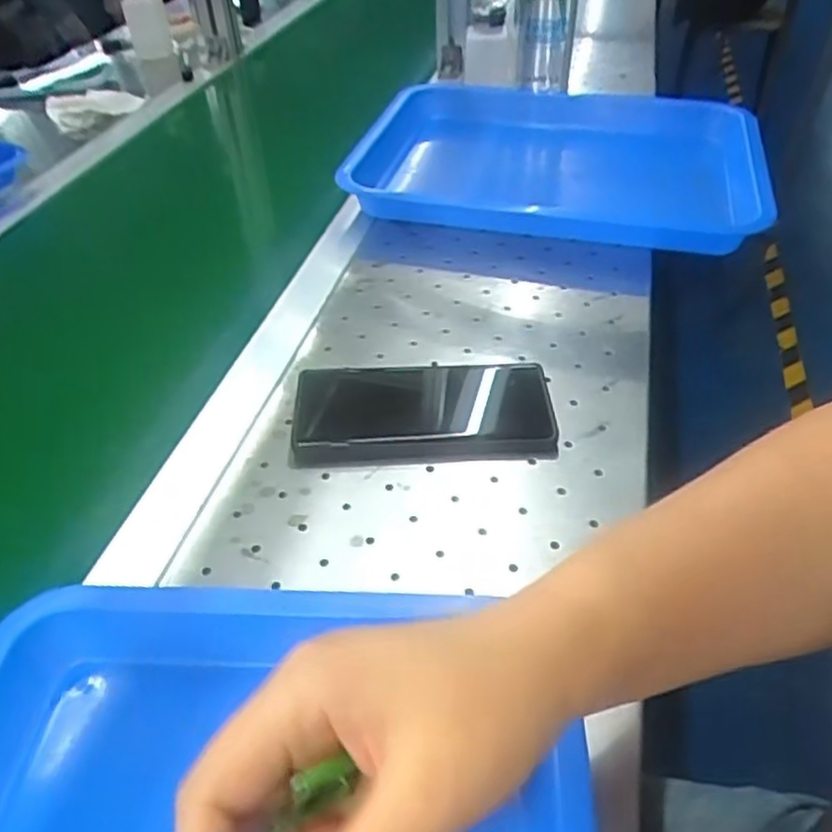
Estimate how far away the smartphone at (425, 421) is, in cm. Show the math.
Edge pixels: (292, 419), (553, 409)
True size across the line of sight ~ 16.6 cm
Apparent size = sqrt((553 - 292)**2 + (419 - 409)**2) = 261 px
Focal length ~ 720 px
Depth = focal length * true size / apparent size = 720 * 16.6 / 261 = 45.8 cm
